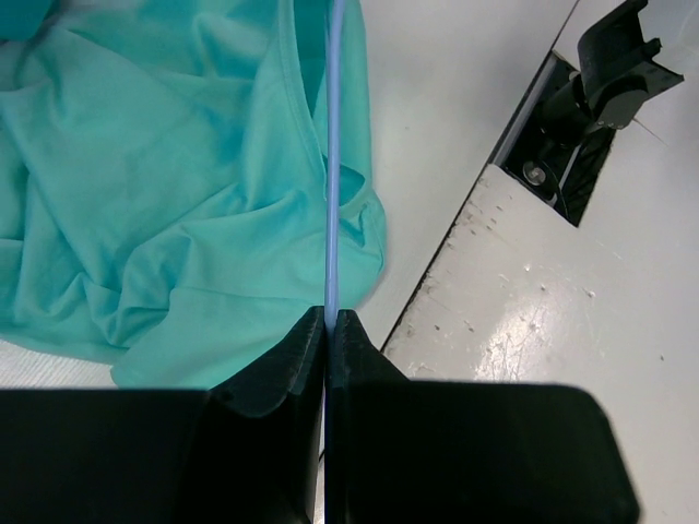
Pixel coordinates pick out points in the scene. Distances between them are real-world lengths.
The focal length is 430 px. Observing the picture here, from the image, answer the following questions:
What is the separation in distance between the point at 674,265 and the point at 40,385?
2.150ft

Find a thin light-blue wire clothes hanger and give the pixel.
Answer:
(333,164)

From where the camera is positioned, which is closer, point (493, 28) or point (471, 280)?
point (471, 280)

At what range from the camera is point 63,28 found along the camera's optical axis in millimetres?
358

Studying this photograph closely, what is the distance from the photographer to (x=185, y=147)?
0.337 meters

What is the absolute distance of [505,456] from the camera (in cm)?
3.2

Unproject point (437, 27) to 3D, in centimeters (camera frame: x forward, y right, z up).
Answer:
(49.0, 10.7, 27.9)

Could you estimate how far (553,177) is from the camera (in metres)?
0.484

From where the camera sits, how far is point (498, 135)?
0.477 m

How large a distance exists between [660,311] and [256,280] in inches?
18.02

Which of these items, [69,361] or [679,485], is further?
[679,485]

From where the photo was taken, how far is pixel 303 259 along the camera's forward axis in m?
0.374

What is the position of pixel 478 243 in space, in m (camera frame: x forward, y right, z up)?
(0.436, 0.137, 0.025)

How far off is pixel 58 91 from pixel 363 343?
0.358 meters

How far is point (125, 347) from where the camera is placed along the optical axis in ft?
0.987

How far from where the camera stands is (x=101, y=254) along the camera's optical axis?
0.305 meters

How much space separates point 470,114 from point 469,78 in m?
0.048

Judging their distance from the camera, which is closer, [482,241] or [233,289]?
[233,289]
